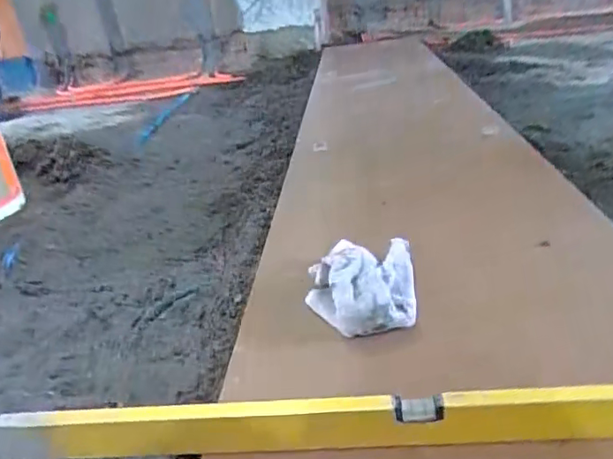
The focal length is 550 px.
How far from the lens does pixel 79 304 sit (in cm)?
105.4

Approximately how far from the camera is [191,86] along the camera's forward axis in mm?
2588

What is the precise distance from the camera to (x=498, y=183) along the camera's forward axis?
146.9 cm

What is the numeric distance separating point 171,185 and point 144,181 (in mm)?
83

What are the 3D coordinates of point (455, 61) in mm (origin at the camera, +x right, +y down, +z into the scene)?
(718, -812, 2639)

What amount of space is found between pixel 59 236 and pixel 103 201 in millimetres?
220

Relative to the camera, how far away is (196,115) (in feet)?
7.58

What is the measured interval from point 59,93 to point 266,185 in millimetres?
1753

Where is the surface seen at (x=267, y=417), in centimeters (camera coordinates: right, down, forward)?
(-3.9, 18.8, 54.7)

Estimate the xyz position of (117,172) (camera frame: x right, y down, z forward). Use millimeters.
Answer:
(-577, -174, 1667)

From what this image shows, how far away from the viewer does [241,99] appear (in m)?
2.24

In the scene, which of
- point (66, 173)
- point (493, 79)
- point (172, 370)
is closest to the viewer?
point (172, 370)

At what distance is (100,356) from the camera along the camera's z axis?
2.970ft

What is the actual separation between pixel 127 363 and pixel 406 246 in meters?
0.48

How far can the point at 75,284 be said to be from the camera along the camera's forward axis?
112.1 centimetres

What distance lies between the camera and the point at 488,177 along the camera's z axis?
1471 millimetres

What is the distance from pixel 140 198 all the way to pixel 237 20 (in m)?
1.46

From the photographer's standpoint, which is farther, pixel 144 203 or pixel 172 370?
pixel 144 203

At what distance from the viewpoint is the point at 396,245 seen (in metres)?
0.85

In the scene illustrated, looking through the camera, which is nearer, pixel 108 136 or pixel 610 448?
pixel 610 448

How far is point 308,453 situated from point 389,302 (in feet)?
0.73

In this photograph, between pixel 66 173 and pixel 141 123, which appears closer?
pixel 66 173

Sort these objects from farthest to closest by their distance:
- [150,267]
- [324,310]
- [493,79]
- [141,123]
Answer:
1. [493,79]
2. [141,123]
3. [150,267]
4. [324,310]
